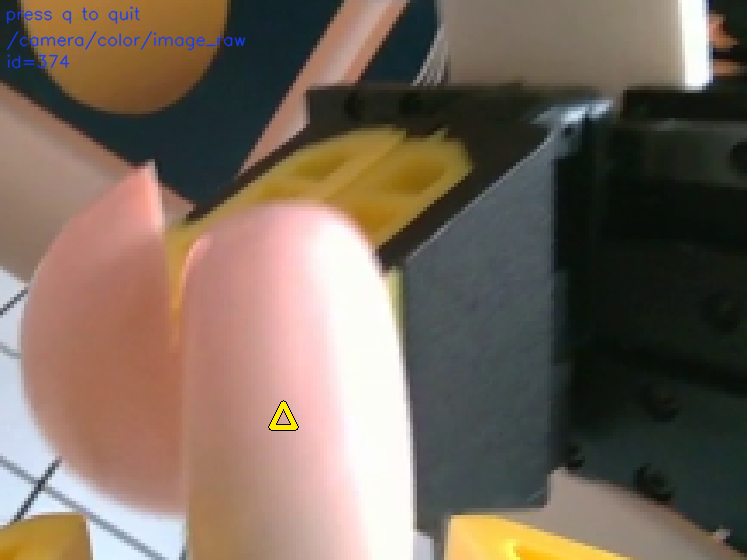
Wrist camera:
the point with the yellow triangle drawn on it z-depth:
0.066 m
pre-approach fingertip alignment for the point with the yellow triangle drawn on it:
Right 0.001 m / up 0.031 m
